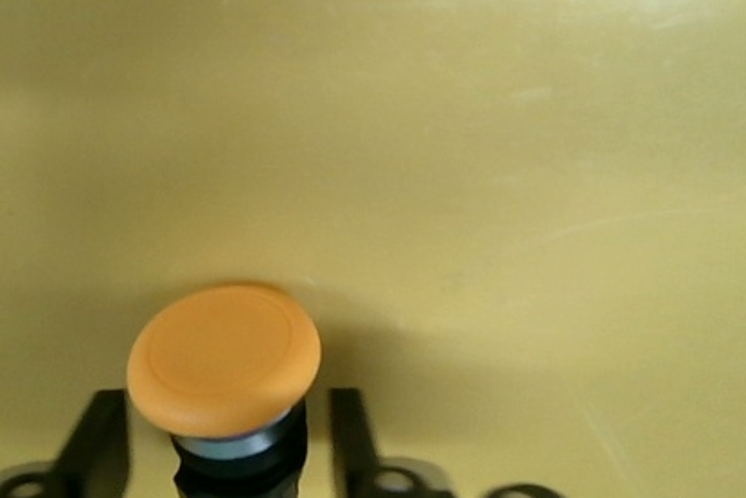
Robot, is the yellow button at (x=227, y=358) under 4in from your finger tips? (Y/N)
Y

